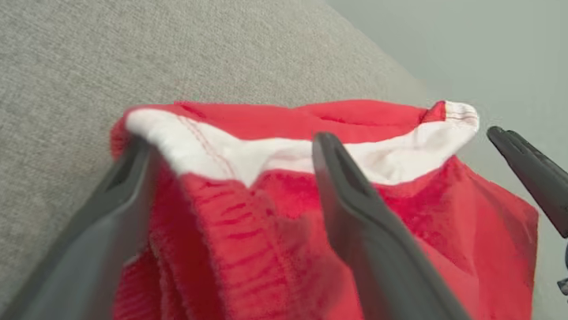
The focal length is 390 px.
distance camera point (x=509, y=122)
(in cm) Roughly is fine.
Depth: 100 centimeters.
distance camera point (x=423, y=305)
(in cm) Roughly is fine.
Depth: 7 centimeters.
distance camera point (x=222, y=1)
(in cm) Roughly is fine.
Depth: 22 centimeters.
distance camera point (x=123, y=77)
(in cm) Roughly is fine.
Depth: 14 centimeters.
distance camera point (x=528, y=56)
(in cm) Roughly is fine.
Depth: 84 centimeters.
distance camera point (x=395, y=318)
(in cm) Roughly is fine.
Depth: 7 centimeters.
